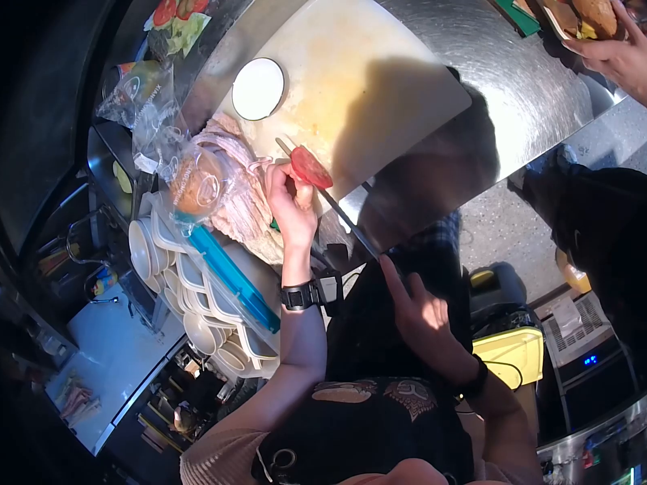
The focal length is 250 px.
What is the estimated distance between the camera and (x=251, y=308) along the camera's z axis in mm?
396

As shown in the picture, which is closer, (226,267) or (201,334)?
(226,267)

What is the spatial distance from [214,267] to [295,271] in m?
0.148

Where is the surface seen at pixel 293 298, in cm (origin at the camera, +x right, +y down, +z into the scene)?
(-4.4, 7.9, 34.5)

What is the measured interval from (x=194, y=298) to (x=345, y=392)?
291 millimetres

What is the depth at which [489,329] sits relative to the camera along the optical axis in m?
0.696

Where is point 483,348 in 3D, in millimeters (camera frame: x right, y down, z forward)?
(554, 381, 681)

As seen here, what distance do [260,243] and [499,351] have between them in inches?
33.09

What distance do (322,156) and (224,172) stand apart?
0.151 meters

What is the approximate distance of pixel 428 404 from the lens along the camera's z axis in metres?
0.232

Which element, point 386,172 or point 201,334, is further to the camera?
point 201,334

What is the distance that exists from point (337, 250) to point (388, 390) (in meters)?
0.242

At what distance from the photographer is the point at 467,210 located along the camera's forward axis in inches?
38.72

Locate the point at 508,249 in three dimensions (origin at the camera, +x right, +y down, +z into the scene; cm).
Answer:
(88.6, 3.2, 95.2)

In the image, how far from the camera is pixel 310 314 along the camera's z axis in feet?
1.179

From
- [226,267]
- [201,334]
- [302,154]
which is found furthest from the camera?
[201,334]

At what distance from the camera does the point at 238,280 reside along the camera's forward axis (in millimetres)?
399

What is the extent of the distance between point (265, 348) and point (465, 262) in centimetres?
104.8

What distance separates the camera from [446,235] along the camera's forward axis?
68.2cm

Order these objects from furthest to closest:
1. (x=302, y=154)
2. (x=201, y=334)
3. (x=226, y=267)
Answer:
(x=201, y=334)
(x=226, y=267)
(x=302, y=154)

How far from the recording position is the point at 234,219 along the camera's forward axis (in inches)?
14.53

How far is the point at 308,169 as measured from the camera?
0.315 meters
